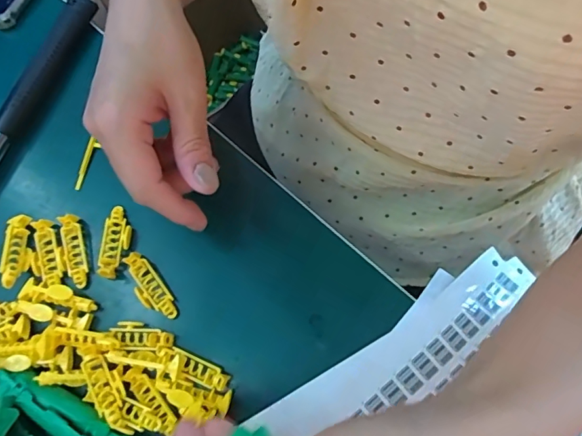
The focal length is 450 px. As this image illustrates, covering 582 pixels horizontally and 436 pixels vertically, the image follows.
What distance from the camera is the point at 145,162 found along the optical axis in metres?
0.23

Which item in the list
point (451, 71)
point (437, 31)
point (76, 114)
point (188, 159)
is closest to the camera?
point (437, 31)

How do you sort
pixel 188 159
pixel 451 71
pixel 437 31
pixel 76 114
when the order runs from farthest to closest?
pixel 76 114, pixel 188 159, pixel 451 71, pixel 437 31

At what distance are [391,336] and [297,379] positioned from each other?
0.214 feet

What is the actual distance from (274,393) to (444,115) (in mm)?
196

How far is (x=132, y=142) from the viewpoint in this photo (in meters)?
0.23

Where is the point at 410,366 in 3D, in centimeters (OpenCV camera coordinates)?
(7.4, 9.2, 28.5)

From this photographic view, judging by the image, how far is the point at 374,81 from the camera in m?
0.26

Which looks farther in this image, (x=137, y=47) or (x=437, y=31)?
(x=137, y=47)

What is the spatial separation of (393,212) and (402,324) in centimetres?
11.0

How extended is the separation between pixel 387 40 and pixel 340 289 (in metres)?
0.16

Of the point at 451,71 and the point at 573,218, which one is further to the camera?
the point at 573,218

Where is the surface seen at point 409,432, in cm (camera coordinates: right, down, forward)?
(4.5, 8.1, 17.4)

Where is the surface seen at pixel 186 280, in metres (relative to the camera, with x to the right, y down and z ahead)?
(-0.073, 0.043, 0.313)

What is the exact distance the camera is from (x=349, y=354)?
0.29 metres

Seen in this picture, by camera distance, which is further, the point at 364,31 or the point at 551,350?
the point at 364,31

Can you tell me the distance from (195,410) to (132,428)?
1.57 inches

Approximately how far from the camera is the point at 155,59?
23.1 cm

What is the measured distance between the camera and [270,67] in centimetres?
42.7

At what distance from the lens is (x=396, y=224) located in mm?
374

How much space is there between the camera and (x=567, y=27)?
0.16 m

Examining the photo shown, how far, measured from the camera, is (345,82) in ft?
0.88

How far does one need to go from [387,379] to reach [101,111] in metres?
0.23
